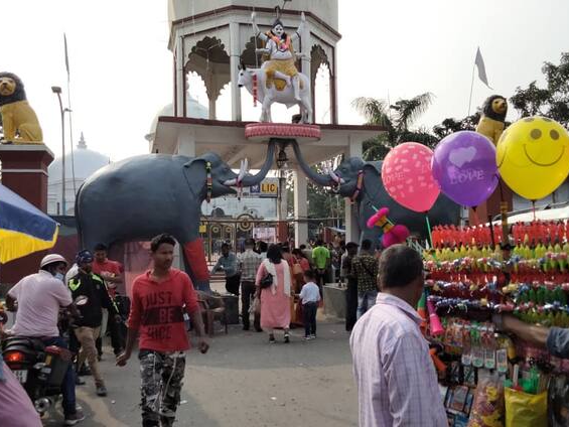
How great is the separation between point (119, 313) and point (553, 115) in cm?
1936

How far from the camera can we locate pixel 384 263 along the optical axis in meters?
2.44

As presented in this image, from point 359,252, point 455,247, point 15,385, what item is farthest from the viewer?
point 359,252

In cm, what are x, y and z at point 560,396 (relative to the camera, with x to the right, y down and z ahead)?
(152, 101, 323)

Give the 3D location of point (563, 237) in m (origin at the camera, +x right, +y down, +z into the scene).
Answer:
(1.56, 0.13, 3.27)

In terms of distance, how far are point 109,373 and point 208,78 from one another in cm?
1467

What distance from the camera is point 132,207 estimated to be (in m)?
10.0

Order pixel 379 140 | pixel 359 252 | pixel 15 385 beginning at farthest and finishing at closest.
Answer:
pixel 379 140 → pixel 359 252 → pixel 15 385

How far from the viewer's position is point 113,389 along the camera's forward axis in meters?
6.20

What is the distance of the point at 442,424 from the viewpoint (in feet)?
7.16

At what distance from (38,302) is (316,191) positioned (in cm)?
4345

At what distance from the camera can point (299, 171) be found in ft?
59.1

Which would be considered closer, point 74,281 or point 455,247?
point 455,247

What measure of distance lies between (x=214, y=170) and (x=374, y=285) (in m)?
4.39

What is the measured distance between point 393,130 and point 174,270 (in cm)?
1822

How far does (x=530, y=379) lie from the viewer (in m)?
3.34

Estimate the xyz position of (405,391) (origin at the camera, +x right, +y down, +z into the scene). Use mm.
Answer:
(442, 651, 2131)

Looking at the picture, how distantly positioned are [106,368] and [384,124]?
1633 centimetres

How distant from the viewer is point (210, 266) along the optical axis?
22.2 metres

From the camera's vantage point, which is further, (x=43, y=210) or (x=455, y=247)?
(x=43, y=210)

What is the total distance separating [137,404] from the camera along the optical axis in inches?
222

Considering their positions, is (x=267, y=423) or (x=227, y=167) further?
(x=227, y=167)

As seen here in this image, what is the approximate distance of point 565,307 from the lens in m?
3.16
